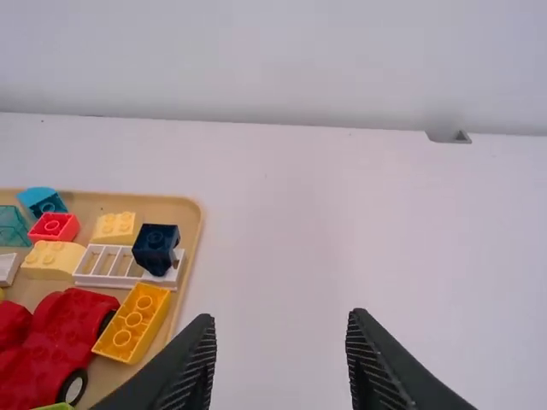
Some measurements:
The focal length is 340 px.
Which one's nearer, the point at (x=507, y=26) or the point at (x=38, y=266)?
point at (x=38, y=266)
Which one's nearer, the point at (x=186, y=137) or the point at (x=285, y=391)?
point at (x=285, y=391)
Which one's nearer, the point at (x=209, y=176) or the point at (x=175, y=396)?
point at (x=175, y=396)
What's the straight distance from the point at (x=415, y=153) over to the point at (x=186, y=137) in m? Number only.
0.339
